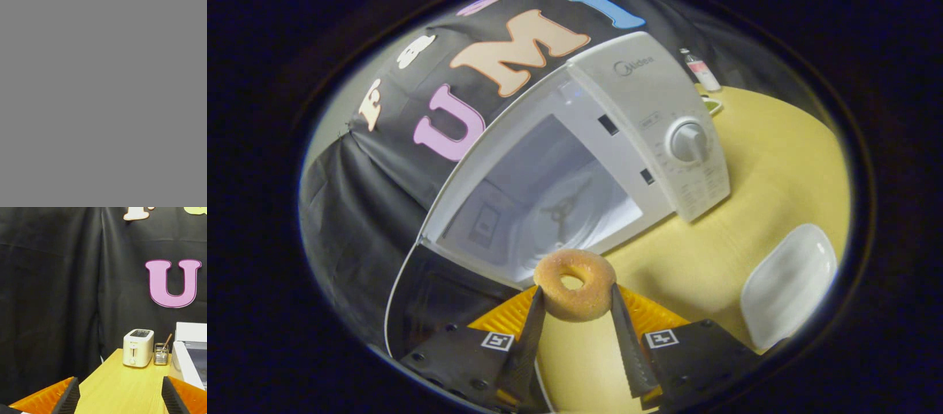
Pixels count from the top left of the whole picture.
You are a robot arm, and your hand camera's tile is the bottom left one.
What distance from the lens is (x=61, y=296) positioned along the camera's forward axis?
28.81 inches

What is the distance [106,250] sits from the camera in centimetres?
92.0

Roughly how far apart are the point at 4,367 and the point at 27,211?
0.684m

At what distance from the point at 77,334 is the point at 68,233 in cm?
59.7

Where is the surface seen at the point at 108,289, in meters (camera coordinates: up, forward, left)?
(0.135, 0.935, -0.030)

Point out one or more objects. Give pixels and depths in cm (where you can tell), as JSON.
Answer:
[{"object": "white toaster", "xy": [138, 347], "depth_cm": 63.6}, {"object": "wooden table", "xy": [121, 405], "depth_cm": 42.2}, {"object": "small glass holder", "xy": [161, 353]}]

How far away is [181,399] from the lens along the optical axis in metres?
0.092

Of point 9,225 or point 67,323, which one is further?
point 67,323

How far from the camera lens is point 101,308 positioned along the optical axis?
38.08 inches

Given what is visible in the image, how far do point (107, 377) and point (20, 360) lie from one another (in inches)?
13.32

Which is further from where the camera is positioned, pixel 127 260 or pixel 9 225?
pixel 127 260

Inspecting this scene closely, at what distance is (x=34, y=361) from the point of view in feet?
1.936

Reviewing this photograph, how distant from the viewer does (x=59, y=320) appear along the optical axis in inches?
28.26

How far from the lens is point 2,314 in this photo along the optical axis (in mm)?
486

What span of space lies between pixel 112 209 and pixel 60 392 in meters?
1.161

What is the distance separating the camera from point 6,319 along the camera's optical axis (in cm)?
50.0

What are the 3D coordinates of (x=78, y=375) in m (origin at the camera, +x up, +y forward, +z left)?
(-0.400, 0.825, 0.142)

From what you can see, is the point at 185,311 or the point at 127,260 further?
the point at 127,260
